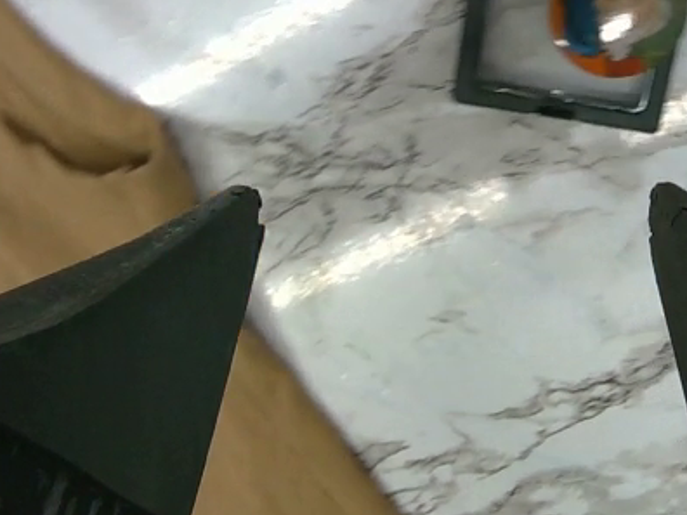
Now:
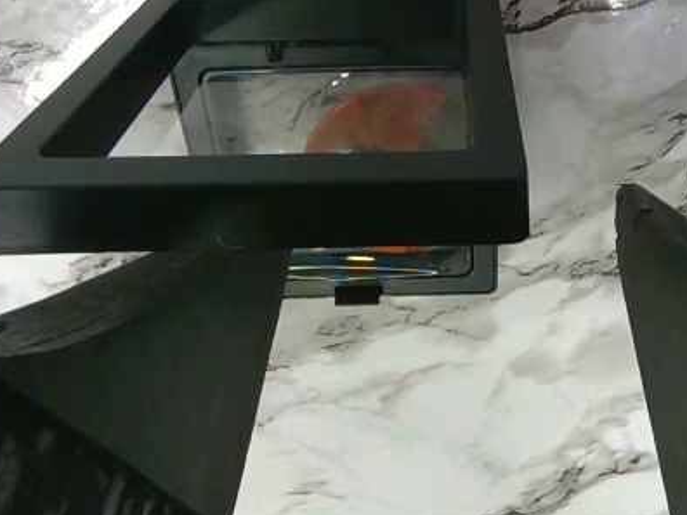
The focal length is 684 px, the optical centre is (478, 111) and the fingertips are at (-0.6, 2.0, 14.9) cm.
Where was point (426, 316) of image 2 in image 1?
[590, 160]
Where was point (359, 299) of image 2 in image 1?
[557, 115]
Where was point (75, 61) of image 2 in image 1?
out of view
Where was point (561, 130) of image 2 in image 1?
out of view
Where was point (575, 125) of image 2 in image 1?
out of view
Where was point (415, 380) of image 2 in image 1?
[566, 221]
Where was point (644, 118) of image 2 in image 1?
out of view
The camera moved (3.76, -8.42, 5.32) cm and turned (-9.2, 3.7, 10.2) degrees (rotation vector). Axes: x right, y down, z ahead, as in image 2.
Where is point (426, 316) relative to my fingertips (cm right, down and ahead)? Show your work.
In image 1: (590, 160)
Lens distortion: small
Without the rotation = (590, 160) rotated by (9.2, -3.7, -10.2) degrees = (543, 34)
Parallax in y = 34 - 316 = -282 px
Pixels from centre = 34 - 111 = -77 px
Depth = (focal length × move down - pixels from centre × move ahead) / parallax = (684 × (-8.42) - (-77) × 5.32) / (-282) = (-5759.28 - (-409.64)) / (-282) = -5349.64 / (-282) = 19.0 cm
Right of the camera = (x - centre x) × depth / focal length = (426 - 478) × 19.0 / 684 = -1.4 cm
Down from the camera = (y - centre y) × depth / focal length = (316 - 111) × 19.0 / 684 = 5.7 cm
From the fingertips = (right, down, depth) - fingertips = (-1.4, 5.7, 19.0) - (-0.6, 2.0, 14.9) = (-0.8, 3.7, 4.1) cm
Between the fingers? no
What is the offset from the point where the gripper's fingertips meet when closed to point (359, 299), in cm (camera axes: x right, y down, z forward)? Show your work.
In image 1: (557, 115)
Lens distortion: small
Without the rotation = (557, 115) rotated by (9.2, -3.7, -10.2) degrees = (503, -5)
Parallax in y = -5 - 299 = -304 px
Pixels from centre = -5 - 111 = -116 px
Depth = (focal length × move down - pixels from centre × move ahead) / parallax = (684 × (-8.42) - (-116) × 5.32) / (-304) = (-5759.28 - (-617.12)) / (-304) = -5142.16 / (-304) = 16.9 cm
Right of the camera = (x - centre x) × depth / focal length = (359 - 478) × 16.9 / 684 = -2.9 cm
Down from the camera = (y - centre y) × depth / focal length = (299 - 111) × 16.9 / 684 = 4.6 cm
From the fingertips = (right, down, depth) - fingertips = (-2.9, 4.6, 16.9) - (-0.6, 2.0, 14.9) = (-2.3, 2.6, 2.0) cm
Between the fingers? no
